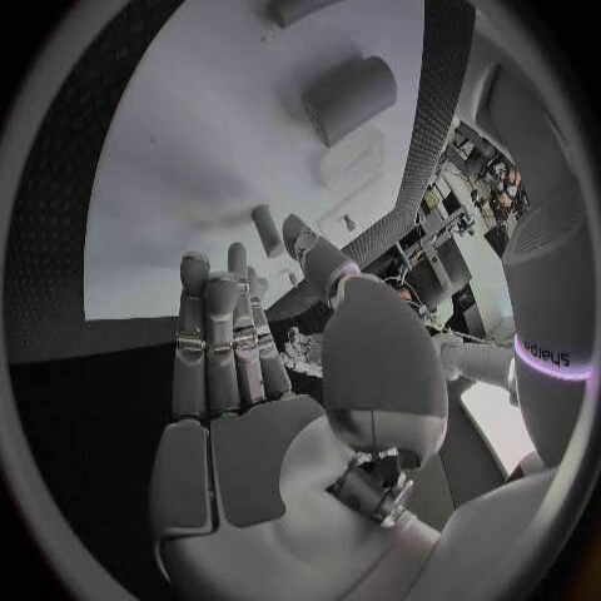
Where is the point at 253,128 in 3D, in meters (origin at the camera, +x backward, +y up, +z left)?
(-0.087, 0.091, 0.028)

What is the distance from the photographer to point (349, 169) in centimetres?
16.1

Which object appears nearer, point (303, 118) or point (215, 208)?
point (303, 118)

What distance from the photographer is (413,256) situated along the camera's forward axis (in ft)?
3.75

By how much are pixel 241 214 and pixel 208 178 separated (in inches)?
1.93

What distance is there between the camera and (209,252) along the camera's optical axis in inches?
6.36

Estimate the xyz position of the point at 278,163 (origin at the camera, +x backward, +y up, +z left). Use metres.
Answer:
(-0.121, 0.090, 0.014)

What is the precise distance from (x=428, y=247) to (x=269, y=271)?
1294mm

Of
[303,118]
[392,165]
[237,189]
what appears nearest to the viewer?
[303,118]

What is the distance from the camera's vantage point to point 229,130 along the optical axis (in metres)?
0.08

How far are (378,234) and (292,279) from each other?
1.009 ft

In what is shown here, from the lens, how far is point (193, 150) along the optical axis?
3.06 inches

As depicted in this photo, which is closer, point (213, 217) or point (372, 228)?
point (213, 217)

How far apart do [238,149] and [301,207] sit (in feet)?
0.32

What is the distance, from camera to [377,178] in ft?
0.64

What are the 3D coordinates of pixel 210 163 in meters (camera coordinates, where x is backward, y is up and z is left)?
(-0.092, 0.075, 0.058)

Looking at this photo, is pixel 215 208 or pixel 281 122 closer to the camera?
pixel 281 122

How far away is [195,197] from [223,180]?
2.3 centimetres

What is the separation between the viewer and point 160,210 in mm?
93

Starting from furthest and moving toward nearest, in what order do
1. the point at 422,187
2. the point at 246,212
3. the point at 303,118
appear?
the point at 422,187, the point at 246,212, the point at 303,118

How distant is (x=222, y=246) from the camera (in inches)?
6.53

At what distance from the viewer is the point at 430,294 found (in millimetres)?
1036

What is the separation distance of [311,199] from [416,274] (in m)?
1.31
